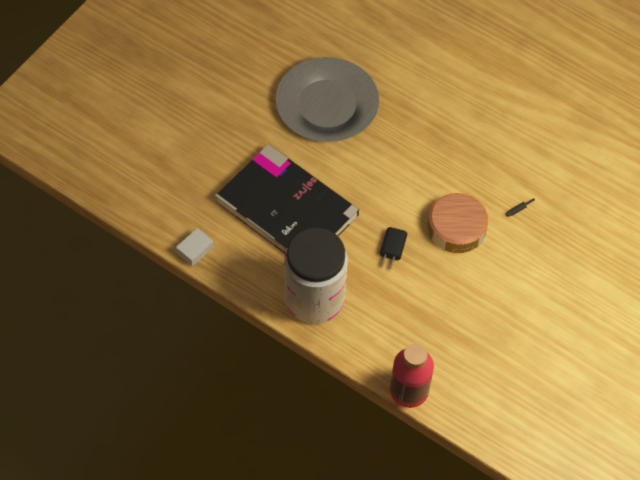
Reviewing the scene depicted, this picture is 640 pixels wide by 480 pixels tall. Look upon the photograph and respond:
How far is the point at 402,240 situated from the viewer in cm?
211.6

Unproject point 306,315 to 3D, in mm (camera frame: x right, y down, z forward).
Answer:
(-19, 104, 2039)

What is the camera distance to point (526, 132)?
223.3 centimetres

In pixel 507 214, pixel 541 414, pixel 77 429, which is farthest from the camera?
pixel 77 429

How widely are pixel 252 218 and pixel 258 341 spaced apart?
2.727 feet

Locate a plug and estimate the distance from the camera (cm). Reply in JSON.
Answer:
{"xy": [393, 244], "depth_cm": 211.2}

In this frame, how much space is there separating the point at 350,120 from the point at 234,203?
231 millimetres

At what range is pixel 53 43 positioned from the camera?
2299mm

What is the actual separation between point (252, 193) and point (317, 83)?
9.02 inches

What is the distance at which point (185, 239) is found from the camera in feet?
6.913

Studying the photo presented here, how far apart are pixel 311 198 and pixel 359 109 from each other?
7.14 inches

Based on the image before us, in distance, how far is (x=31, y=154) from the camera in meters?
2.195

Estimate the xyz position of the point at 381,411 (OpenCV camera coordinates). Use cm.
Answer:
(11.9, 33.1, 285.5)

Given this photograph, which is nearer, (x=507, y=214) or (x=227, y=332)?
(x=507, y=214)

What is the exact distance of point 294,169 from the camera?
216.9cm

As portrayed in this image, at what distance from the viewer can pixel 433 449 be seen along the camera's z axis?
281.8cm

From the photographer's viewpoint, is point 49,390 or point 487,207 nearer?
point 487,207

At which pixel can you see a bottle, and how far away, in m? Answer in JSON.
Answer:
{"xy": [411, 376], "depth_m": 1.931}

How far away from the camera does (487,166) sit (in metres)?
2.201
